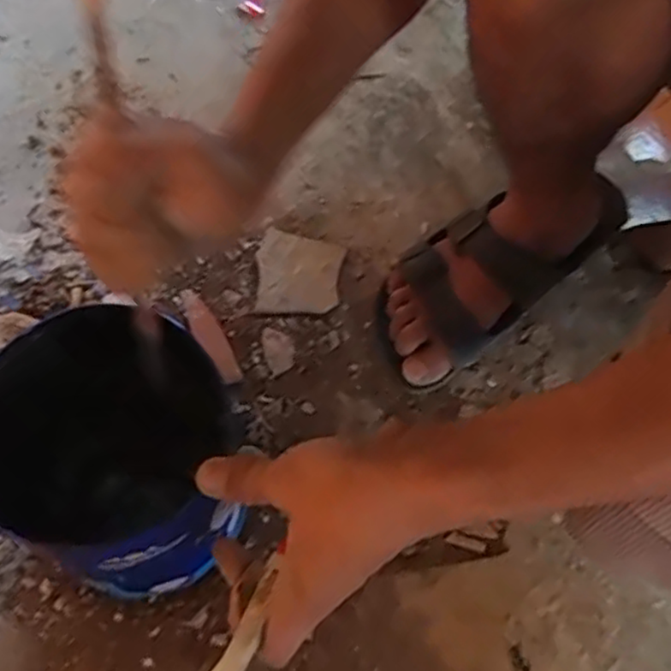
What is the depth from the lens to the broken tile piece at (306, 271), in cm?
62.2
